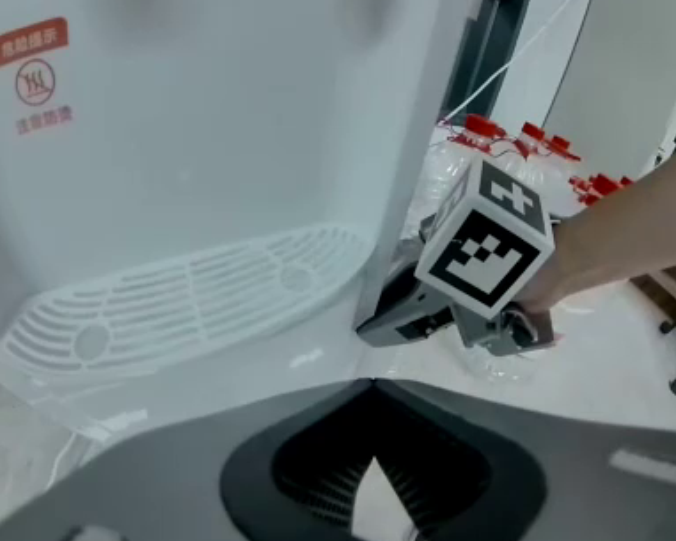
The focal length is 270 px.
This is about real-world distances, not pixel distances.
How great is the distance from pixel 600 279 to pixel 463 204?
0.445 ft

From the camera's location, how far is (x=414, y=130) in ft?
0.496

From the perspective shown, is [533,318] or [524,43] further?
[524,43]

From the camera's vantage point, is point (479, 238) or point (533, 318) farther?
point (533, 318)

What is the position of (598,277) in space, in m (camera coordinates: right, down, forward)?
(0.193, 0.009, 0.145)

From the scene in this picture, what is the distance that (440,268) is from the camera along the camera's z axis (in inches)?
6.26

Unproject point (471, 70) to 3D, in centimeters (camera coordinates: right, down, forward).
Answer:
(59.5, -93.6, 95.0)

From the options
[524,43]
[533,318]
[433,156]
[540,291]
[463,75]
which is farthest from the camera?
[463,75]

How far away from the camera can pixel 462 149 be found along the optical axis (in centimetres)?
45.2

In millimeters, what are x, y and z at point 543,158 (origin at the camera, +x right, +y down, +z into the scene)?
(541, -295, 548)

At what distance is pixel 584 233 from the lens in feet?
0.476

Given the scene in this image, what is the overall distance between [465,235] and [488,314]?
0.061 meters

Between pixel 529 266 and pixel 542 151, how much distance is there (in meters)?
0.705

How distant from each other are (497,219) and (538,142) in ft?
2.278

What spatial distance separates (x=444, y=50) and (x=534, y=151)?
0.678 meters

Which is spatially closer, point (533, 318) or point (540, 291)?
point (540, 291)

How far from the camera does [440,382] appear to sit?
58.7 cm

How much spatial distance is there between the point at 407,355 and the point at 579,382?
0.405 m

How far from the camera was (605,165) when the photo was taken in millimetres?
636

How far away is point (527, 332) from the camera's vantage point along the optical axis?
0.647ft

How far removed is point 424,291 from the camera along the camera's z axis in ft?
0.666

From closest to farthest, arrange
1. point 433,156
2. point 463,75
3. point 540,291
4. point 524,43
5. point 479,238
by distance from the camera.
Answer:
1. point 479,238
2. point 540,291
3. point 433,156
4. point 524,43
5. point 463,75

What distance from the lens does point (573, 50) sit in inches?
22.30
